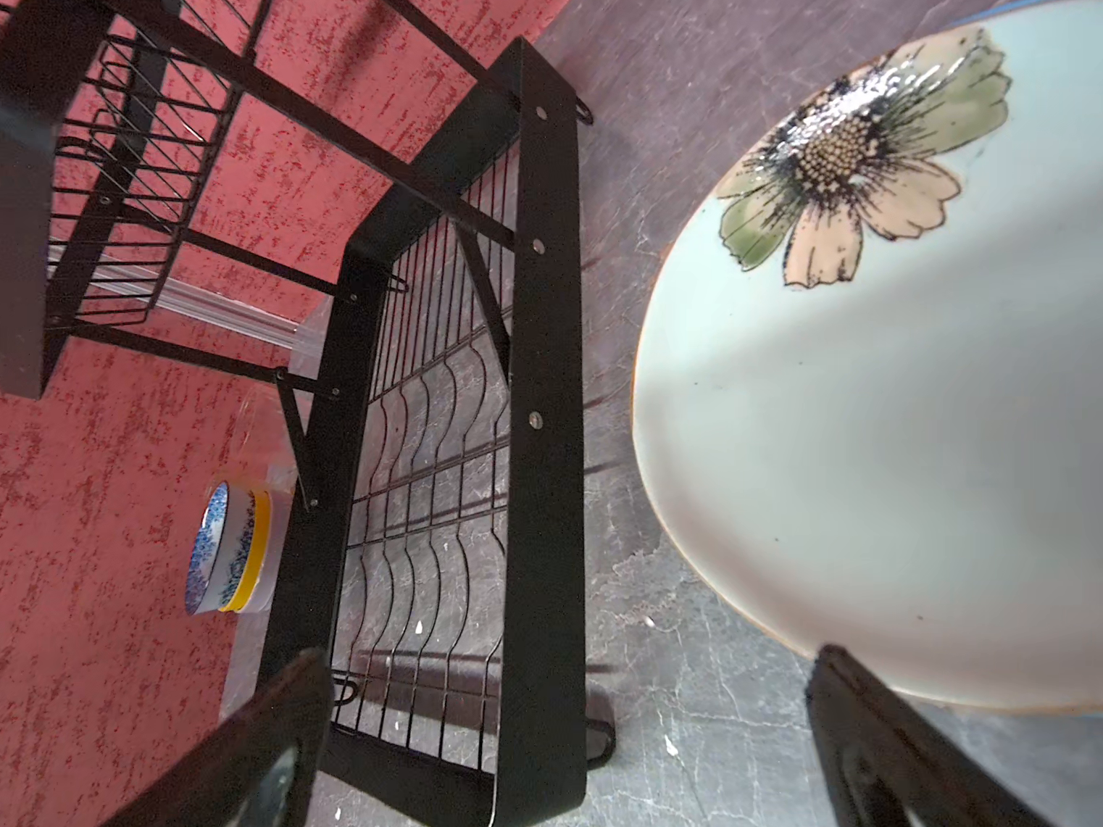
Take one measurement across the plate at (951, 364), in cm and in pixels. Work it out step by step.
Real span: about 19.4 cm
Opposite edges: (950, 30), (950, 702)
Span in pixels = 702 - 30 = 672 px
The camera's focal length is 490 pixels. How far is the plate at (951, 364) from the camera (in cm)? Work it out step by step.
Depth = focal length * real span / span in pixels = 490 * 19.4 / 672 = 14.1 cm
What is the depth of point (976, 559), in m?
0.138
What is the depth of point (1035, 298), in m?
0.145
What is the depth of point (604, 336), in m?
0.290
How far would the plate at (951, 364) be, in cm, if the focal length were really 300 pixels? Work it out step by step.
Depth = focal length * real span / span in pixels = 300 * 19.4 / 672 = 8.7 cm
